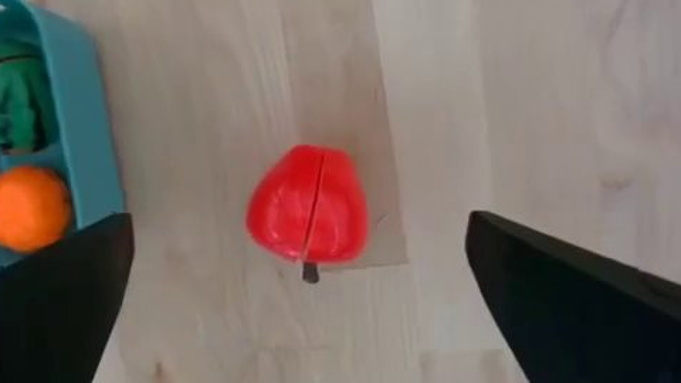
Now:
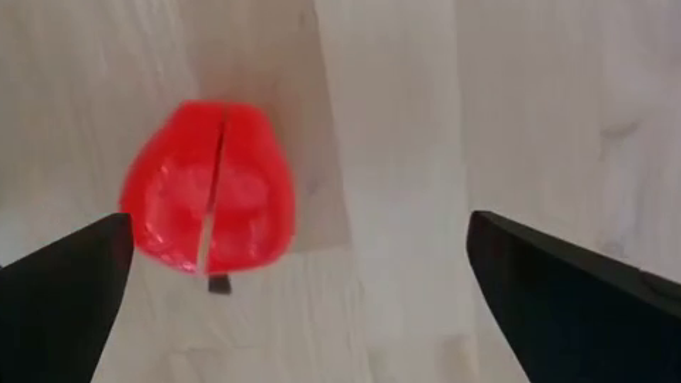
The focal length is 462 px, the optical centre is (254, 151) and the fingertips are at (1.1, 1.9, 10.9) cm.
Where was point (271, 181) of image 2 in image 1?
[351, 203]
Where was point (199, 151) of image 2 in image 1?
[304, 178]
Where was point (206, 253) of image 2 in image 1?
[305, 246]
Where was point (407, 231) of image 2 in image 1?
[452, 256]
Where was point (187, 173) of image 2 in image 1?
[295, 194]
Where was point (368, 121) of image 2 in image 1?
[422, 169]
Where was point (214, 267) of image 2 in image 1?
[310, 256]
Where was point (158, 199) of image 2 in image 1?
[274, 209]
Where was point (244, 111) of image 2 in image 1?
[336, 153]
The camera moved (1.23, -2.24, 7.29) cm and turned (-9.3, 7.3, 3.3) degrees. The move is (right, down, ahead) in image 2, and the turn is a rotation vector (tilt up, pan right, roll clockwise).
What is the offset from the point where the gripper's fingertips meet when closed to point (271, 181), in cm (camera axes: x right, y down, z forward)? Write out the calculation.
Same point in image 1: (351, 203)
Lens distortion: small
Without the rotation = (351, 203) rotated by (9.3, -7.3, -3.3) degrees = (291, 124)
Shift in y = 124 − 181 = -57 px
Pixels from centre = 124 − 151 = -27 px
Depth = (focal length × move down − pixels from centre × move ahead) ÷ shift = (462 × (-2.24) − (-27) × 7.29) ÷ (-57) = (-1034.88 − (-196.83)) ÷ (-57) = -838.05 ÷ (-57) = 14.7 cm
Right of the camera = (x − centre x) × depth ÷ focal length = (271 − 254) × 14.7 ÷ 462 = 0.5 cm
Down from the camera = (y − centre y) × depth ÷ focal length = (181 − 151) × 14.7 ÷ 462 = 1.0 cm
Offset = (right, down, depth) − fingertips = (0.5, 1.0, 14.7) − (1.1, 1.9, 10.9) = (-0.6, -0.9, 3.8) cm
Would closing now pinch that exact spot? no
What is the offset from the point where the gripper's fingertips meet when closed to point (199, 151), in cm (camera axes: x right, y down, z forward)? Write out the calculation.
Same point in image 1: (304, 178)
Lens distortion: small
Without the rotation = (304, 178) rotated by (9.3, -7.3, -3.3) degrees = (244, 102)
Shift in y = 102 − 151 = -49 px
Pixels from centre = 102 − 151 = -49 px
Depth = (focal length × move down − pixels from centre × move ahead) ÷ shift = (462 × (-2.24) − (-49) × 7.29) ÷ (-49) = (-1034.88 − (-357.21)) ÷ (-49) = -677.67 ÷ (-49) = 13.8 cm
Right of the camera = (x − centre x) × depth ÷ focal length = (199 − 254) × 13.8 ÷ 462 = -1.6 cm
Down from the camera = (y − centre y) × depth ÷ focal length = (151 − 151) × 13.8 ÷ 462 = 0.0 cm
Offset = (right, down, depth) − fingertips = (-1.6, 0.0, 13.8) − (1.1, 1.9, 10.9) = (-2.7, -1.9, 2.9) cm
Would closing now pinch that exact spot? no
